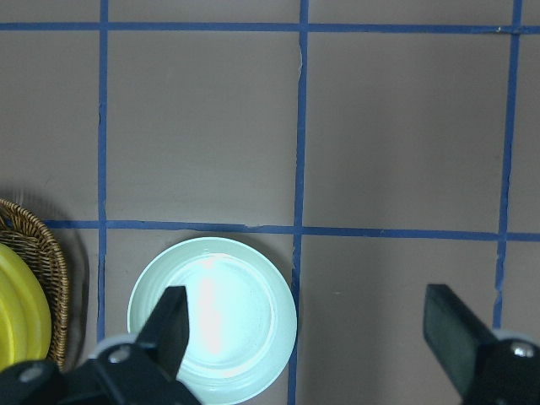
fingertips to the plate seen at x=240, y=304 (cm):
32.9
